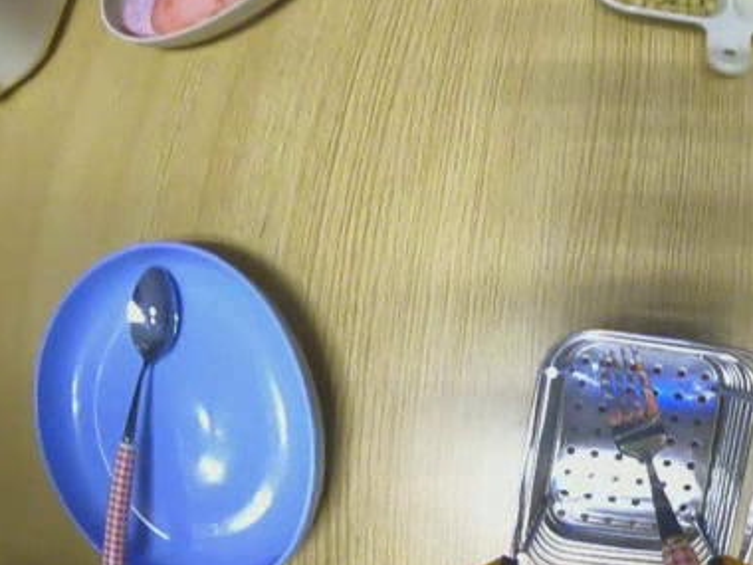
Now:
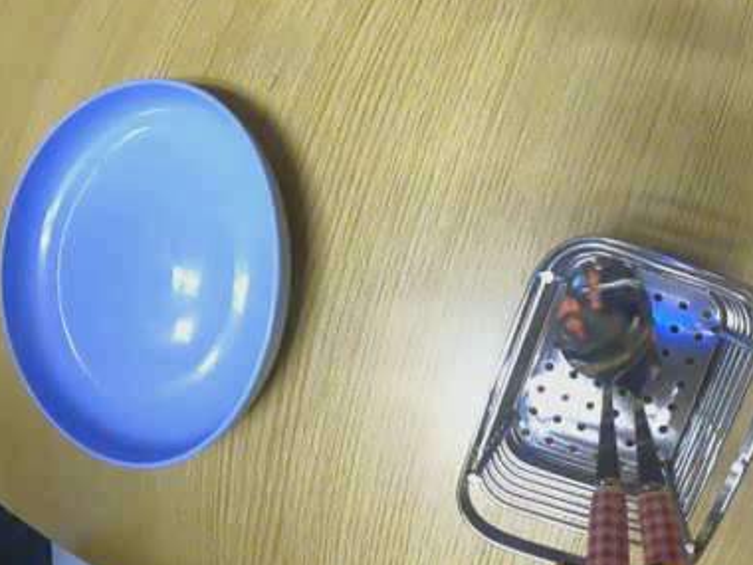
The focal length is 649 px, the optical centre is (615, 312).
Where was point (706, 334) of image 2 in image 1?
[708, 395]
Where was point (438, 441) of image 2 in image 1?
[483, 532]
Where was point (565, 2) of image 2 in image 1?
[517, 111]
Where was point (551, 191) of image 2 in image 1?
[541, 293]
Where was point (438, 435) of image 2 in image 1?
[482, 527]
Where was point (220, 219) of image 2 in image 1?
[241, 366]
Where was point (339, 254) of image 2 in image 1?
[358, 383]
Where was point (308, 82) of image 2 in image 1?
[295, 225]
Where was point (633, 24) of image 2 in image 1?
[582, 122]
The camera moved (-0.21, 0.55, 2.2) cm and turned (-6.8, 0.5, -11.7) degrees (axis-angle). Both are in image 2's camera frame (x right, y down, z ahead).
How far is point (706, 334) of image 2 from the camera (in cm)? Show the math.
Match in image 1: (708, 395)
Lens distortion: too large to triangulate
Estimated depth: about 24.1 cm
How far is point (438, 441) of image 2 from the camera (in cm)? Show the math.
Match in image 1: (483, 532)
Lens distortion: too large to triangulate
Estimated depth: about 26.7 cm
